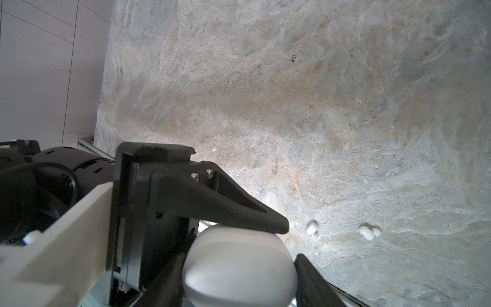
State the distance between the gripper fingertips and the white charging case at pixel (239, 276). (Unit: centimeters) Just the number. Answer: 1
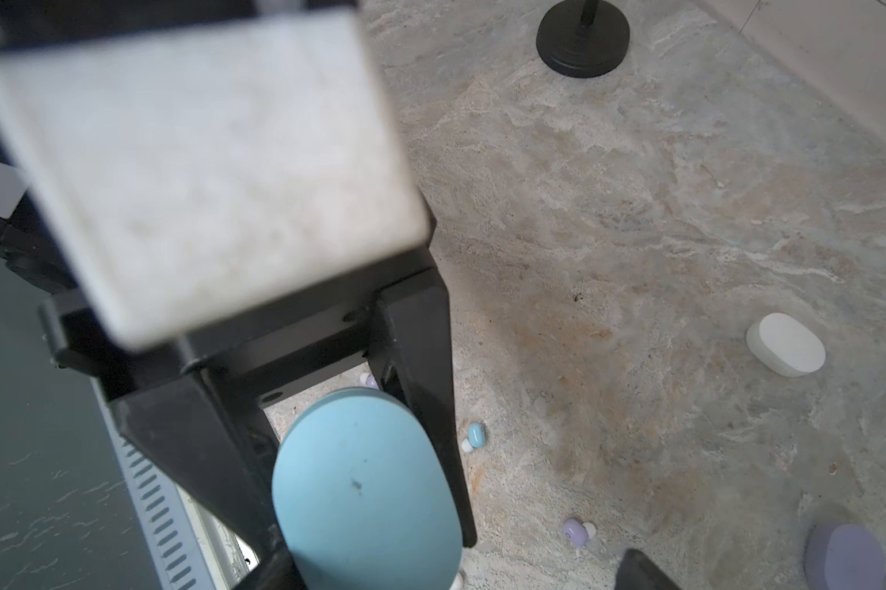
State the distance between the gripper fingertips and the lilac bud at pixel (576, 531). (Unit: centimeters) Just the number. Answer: 27
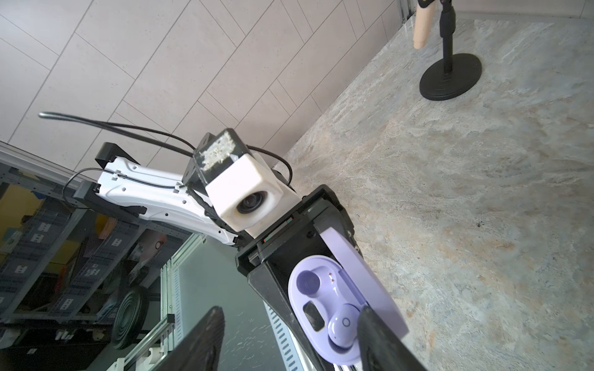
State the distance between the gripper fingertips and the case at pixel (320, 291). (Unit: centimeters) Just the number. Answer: 4
